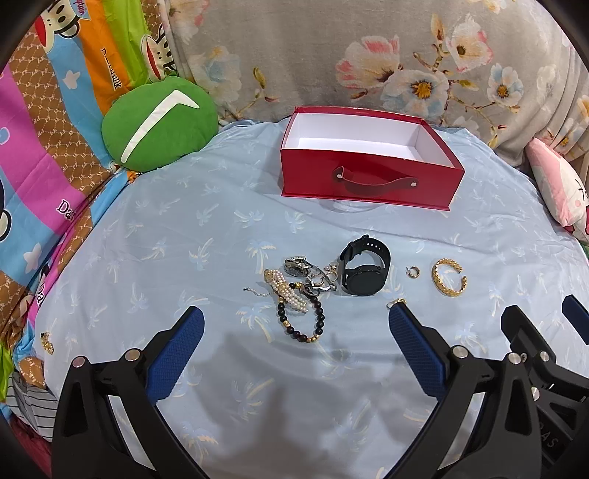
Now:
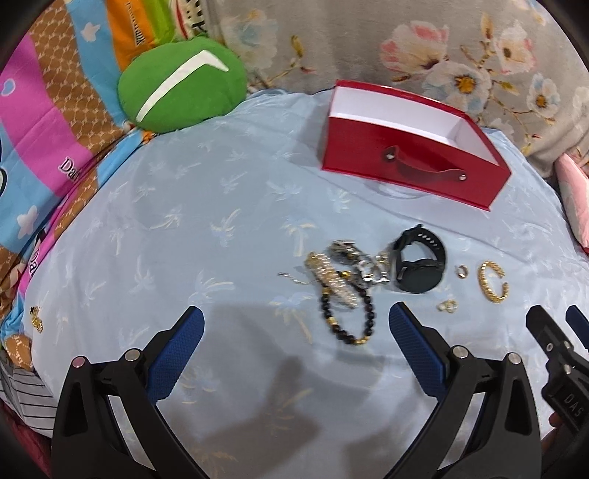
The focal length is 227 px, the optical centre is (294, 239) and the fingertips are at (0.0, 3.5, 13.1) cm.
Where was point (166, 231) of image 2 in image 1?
[154, 261]
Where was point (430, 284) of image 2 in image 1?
[376, 286]
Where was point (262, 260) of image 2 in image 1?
[231, 279]
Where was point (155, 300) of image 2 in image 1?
[149, 317]
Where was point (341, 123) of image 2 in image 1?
[291, 154]
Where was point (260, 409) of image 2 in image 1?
[233, 398]
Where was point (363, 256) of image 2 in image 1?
[314, 268]
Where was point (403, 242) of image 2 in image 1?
[349, 252]
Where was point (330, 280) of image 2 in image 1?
[282, 291]
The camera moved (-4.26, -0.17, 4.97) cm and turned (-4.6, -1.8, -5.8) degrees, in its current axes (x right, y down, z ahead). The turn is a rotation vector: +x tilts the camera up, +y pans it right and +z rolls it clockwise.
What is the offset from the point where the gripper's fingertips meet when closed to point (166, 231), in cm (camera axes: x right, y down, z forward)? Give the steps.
Match in image 1: (154, 261)
Lens distortion: too large to triangulate
Depth ≈ 26.0 cm
Right of the camera ≈ -16.5 cm
Down from the camera ≈ -1.0 cm
Offset = (right, down, depth) - fingertips = (-16.5, -1.0, 26.0) - (0.0, 3.5, 13.1) = (-16.5, -4.5, 12.9) cm
Between the fingers? no
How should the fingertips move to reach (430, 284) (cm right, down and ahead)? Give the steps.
Match in image 1: (376, 286)
Lens distortion: too large to triangulate
Depth ≈ 19.9 cm
Right of the camera ≈ 14.0 cm
Down from the camera ≈ 4.6 cm
Offset = (right, down, depth) - fingertips = (14.0, 4.6, 19.9) - (0.0, 3.5, 13.1) = (14.0, 1.1, 6.8) cm
Between the fingers? no
